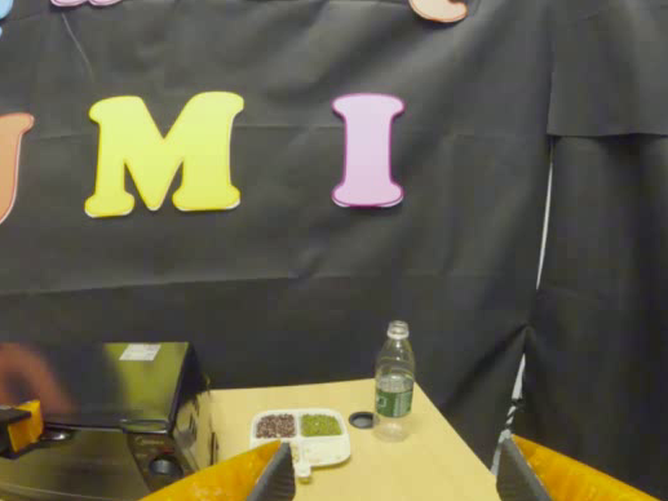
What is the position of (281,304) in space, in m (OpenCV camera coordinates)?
(-0.120, 0.134, 0.920)

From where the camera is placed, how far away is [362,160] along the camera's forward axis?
3.119 ft

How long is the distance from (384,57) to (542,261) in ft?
2.418

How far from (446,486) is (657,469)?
512 mm

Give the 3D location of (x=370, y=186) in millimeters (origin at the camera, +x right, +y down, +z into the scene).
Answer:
(81, -169, 955)

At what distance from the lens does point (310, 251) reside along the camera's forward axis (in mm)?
934

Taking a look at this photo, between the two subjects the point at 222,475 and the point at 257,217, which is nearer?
the point at 222,475

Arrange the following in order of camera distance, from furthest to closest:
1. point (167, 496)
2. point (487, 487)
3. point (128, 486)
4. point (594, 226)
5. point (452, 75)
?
point (452, 75)
point (594, 226)
point (487, 487)
point (128, 486)
point (167, 496)

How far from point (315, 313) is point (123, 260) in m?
0.465

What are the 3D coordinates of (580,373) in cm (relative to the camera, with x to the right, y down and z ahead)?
(56.5, 31.8, 79.6)

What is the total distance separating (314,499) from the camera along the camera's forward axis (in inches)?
17.95

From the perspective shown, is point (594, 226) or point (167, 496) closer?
point (167, 496)

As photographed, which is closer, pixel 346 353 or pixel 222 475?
pixel 222 475

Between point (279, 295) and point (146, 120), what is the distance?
21.93 inches

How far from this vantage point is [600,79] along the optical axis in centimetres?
82.5

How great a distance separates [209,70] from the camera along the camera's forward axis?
34.41 inches

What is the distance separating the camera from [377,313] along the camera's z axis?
0.957 m

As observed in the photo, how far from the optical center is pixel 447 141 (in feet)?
3.212

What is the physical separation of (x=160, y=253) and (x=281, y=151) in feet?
1.216

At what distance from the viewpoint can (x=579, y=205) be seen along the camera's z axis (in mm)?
883

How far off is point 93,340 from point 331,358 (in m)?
0.572

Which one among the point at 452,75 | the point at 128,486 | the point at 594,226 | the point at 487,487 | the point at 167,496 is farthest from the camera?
the point at 452,75

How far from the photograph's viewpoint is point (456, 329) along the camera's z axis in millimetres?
984
